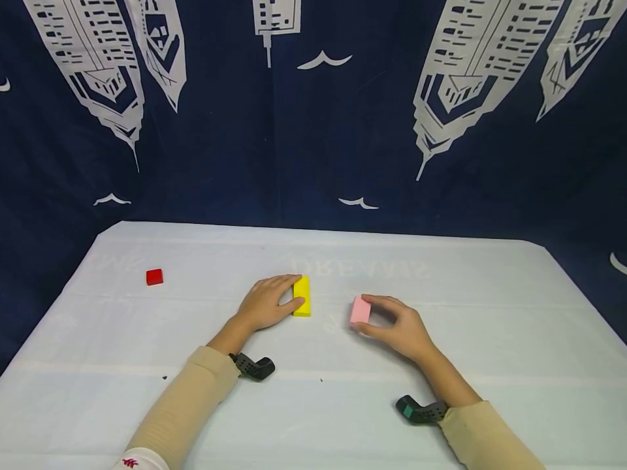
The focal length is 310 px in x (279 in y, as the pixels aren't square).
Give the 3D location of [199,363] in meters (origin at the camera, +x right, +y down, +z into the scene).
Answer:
(-0.161, 0.203, 0.419)

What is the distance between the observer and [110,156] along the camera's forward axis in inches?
22.51

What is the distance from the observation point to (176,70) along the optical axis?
17.12 inches

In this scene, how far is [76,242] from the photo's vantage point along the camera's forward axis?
0.586 m

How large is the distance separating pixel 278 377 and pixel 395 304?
0.225 metres

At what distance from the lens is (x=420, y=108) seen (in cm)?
53.7

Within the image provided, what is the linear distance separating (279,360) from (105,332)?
0.310 m

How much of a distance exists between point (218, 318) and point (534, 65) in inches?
24.58

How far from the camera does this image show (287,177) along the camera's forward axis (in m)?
0.619

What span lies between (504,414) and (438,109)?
49.5 cm

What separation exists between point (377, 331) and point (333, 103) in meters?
0.410

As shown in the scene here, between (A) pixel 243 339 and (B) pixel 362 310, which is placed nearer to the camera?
(A) pixel 243 339

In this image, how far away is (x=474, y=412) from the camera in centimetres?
41.4

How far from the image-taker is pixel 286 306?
543 mm

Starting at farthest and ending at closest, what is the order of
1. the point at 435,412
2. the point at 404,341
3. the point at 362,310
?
the point at 362,310 > the point at 404,341 > the point at 435,412

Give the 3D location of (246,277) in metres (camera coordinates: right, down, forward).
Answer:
(-0.136, 0.095, 0.614)

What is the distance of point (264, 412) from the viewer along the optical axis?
1.425ft

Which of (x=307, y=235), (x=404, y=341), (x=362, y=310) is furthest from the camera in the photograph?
(x=307, y=235)

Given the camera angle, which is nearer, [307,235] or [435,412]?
[435,412]

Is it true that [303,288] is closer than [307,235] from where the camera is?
Yes

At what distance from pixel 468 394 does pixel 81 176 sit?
0.761m

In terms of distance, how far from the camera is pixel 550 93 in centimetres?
49.8

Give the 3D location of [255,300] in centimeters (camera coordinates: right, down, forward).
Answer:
(-10.2, 12.6, 53.0)
